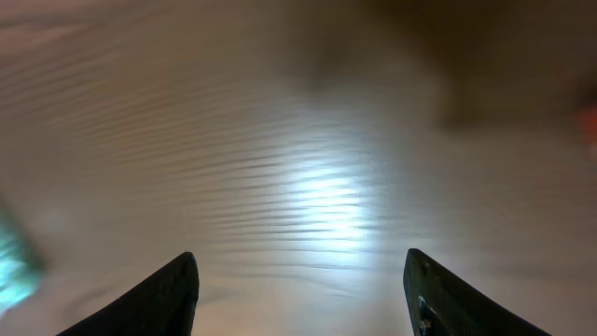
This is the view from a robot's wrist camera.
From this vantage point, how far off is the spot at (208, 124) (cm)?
16.0 cm.

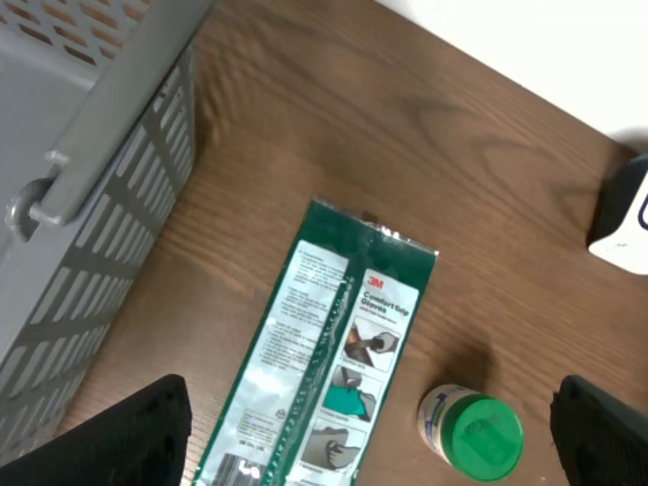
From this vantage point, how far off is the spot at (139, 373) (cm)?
39.5 cm.

